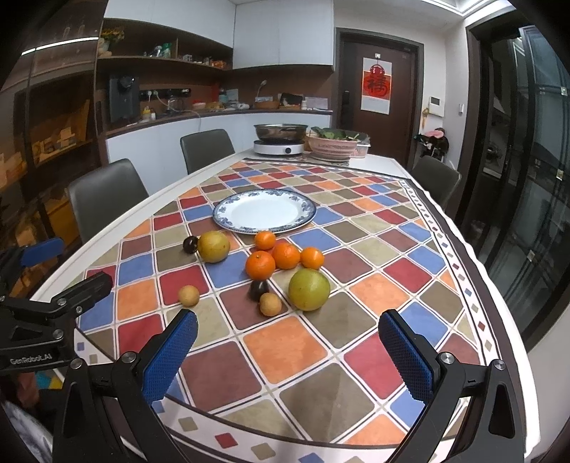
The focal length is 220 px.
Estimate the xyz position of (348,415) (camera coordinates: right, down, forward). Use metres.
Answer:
(0.054, 0.152, 0.148)

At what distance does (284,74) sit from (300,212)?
221.1cm

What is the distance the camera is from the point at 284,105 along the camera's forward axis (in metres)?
1.926

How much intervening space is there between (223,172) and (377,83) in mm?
2213

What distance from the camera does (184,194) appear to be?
0.563 m

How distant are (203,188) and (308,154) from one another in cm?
63.3

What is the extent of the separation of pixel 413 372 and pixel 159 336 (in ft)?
0.350

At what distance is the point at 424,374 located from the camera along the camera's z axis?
0.191ft

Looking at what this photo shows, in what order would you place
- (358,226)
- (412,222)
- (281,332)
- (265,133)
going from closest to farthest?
(281,332) → (358,226) → (412,222) → (265,133)

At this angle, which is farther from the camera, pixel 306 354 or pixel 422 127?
pixel 422 127

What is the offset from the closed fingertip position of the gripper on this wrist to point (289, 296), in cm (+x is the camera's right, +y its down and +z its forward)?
(0.0, 2.3, 12.0)

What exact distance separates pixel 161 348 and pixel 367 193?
2.052 ft

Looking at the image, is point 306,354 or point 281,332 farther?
point 281,332

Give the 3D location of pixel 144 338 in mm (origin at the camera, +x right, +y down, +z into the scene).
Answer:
(-170, 109, 202)

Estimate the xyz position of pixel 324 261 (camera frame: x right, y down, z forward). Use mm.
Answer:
(56, 24, 333)

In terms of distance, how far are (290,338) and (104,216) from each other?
0.906 m

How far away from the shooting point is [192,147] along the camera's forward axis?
93.1 centimetres

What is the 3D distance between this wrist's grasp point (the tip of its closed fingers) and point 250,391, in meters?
0.112

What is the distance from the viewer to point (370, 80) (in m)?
1.788

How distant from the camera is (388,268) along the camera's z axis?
1.055 ft

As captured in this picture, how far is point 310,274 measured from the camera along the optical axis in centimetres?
24.2

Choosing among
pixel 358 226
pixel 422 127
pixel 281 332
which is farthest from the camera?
pixel 422 127

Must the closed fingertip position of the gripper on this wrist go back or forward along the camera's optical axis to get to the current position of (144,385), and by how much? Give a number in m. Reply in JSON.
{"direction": "back", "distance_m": 0.077}

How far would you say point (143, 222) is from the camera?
429 mm

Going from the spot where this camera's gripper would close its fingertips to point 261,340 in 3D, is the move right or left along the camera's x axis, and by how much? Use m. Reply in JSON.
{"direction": "left", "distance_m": 0.030}

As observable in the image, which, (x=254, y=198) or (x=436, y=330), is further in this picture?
(x=254, y=198)

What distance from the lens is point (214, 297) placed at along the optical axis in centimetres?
26.5
